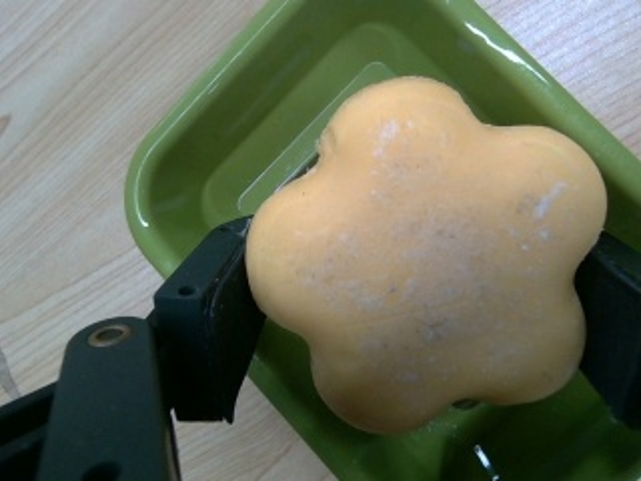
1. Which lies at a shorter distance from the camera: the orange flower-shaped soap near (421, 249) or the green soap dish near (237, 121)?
orange flower-shaped soap
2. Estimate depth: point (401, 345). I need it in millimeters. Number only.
71
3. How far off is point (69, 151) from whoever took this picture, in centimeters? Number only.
15
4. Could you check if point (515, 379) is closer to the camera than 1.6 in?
No.
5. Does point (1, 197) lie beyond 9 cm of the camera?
Yes.
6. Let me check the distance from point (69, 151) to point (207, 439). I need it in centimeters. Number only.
11
